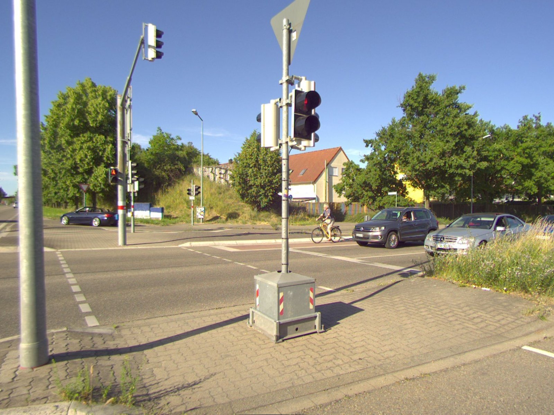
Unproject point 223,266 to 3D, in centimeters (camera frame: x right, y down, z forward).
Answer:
(-137, 144, 868)

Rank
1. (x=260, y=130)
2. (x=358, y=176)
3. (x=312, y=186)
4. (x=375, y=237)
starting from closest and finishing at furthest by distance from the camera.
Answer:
(x=260, y=130) < (x=375, y=237) < (x=358, y=176) < (x=312, y=186)

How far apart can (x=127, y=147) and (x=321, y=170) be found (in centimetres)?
4250

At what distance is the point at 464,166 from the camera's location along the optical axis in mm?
29800

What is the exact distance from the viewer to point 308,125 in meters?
3.91

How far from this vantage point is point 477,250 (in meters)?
7.09

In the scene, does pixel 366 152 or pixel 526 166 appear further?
pixel 526 166

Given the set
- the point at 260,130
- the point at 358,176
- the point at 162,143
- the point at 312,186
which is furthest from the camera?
the point at 312,186

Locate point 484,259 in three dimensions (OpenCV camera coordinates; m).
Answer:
(3.82, 0.92, 6.32)

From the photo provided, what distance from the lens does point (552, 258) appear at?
608 centimetres

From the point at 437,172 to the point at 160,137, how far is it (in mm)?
32185

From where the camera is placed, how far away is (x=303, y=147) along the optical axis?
4308mm

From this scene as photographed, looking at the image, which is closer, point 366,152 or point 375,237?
point 375,237

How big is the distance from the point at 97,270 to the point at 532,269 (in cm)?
869

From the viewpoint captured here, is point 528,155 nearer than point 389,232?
No

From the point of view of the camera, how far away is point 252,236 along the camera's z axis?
1611 centimetres

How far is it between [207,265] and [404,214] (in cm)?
1033

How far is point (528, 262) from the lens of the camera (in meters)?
5.84

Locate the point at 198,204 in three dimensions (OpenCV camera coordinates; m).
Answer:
(-6.49, -0.24, 28.23)

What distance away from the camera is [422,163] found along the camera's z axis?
31611 mm

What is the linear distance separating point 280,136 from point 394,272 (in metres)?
5.48

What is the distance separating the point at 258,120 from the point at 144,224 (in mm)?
22464

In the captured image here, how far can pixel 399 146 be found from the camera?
31165 millimetres
